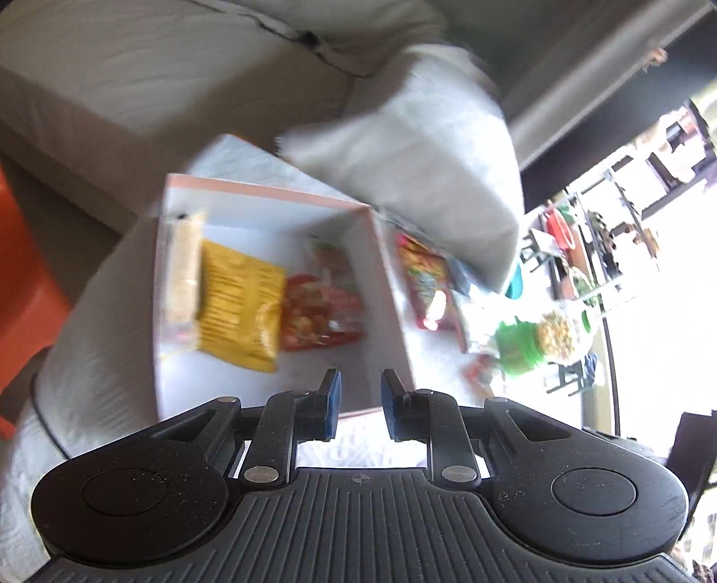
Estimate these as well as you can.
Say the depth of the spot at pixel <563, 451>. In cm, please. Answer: 6.0
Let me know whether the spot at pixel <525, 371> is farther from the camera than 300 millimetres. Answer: yes
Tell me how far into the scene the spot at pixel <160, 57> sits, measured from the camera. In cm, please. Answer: 41.4
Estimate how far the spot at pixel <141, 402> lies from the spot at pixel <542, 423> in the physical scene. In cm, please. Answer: 25.3
